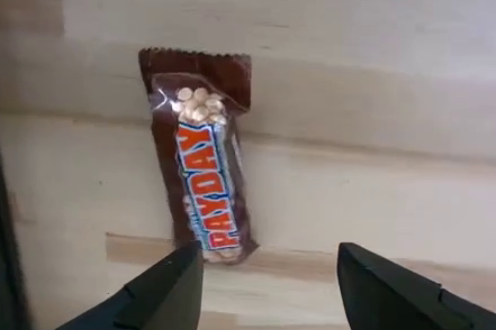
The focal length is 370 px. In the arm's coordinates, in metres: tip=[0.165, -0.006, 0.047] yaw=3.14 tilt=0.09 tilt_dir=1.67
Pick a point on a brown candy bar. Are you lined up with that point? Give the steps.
Brown candy bar: pixel (204, 157)
Going straight down, the gripper lands at: (259, 178)
Offset right in the image ≈ -0.022 m
Offset up in the image ≈ 0.019 m
Image right, in the arm's axes = (cos(yaw), sin(yaw)) = (cos(3.14), sin(3.14)) = (-1.000, 0.002)
Image up, in the arm's axes = (-sin(yaw), cos(yaw)) = (-0.002, -1.000)
Move = offset right × image right + offset up × image up = -0.022 × (-1.000, 0.002) + 0.019 × (-0.002, -1.000) = (0.022, -0.019) m
New position = tip + move = (0.165, -0.006) + (0.022, -0.019) = (0.187, -0.025) m
Distance to move = √(0.022² + (-0.019)²) = 0.029 m
Lined up (within 0.02 m)? 0.029 ≥ 0.02, so no
